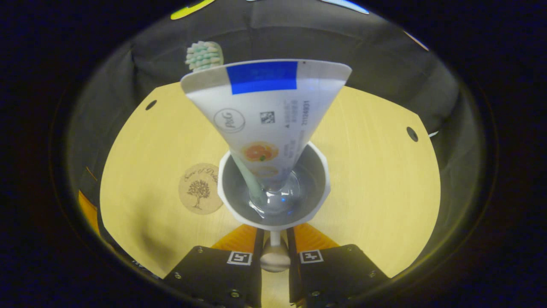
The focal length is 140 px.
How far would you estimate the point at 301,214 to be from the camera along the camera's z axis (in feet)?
0.294

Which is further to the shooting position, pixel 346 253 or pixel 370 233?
pixel 370 233

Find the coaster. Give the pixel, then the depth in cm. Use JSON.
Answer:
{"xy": [200, 188], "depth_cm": 18.6}

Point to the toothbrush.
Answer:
(204, 55)

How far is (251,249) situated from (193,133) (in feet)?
0.838

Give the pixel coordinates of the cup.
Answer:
(274, 188)

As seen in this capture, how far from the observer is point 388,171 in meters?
0.191

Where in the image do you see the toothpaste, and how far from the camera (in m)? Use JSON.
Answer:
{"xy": [265, 119], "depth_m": 0.043}

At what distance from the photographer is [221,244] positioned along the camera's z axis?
0.080m

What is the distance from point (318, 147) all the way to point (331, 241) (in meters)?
0.167

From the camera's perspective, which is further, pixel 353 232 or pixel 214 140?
pixel 214 140

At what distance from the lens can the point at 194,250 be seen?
61 mm

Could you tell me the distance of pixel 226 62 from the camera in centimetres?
34.7

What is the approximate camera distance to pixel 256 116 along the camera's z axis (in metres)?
0.041

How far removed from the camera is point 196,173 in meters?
0.198

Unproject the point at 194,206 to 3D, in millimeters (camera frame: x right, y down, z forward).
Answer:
(-124, 85, 175)

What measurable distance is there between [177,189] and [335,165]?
0.270 m

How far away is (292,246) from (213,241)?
0.144 m

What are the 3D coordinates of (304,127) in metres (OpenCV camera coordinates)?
(0.011, -0.013, 0.049)

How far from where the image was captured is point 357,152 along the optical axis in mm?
211

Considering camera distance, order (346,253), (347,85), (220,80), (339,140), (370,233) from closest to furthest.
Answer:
(220,80) < (346,253) < (370,233) < (339,140) < (347,85)
